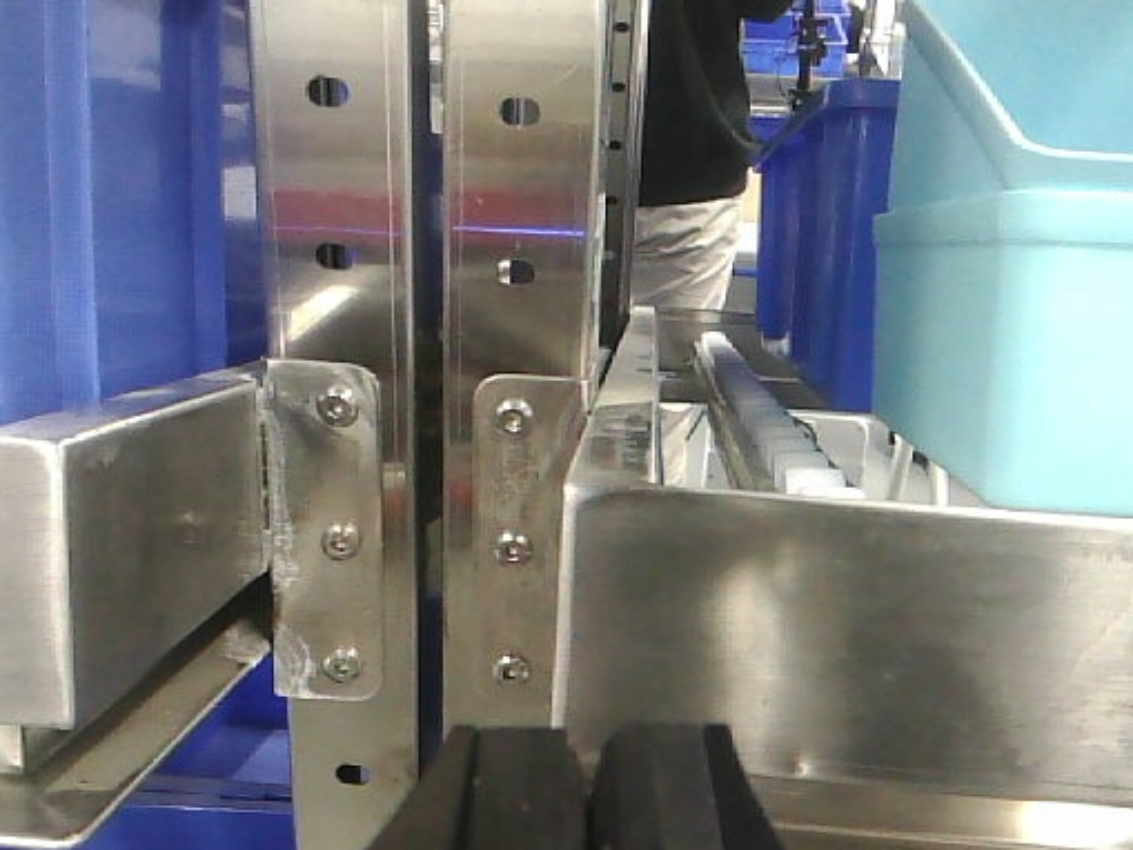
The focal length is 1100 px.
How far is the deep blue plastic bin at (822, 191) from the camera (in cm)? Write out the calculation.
Actual size ≈ 19.0 cm
Endpoints: (806, 377), (833, 82)
Apparent size = √((833 - 806)² + (377 - 82)²) = 296 px
Distance = focal length × actual size / apparent size = 1100 × 19.0 / 296 = 70.6 cm
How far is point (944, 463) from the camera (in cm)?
36.0
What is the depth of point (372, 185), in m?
0.347
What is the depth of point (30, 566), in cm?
24.6
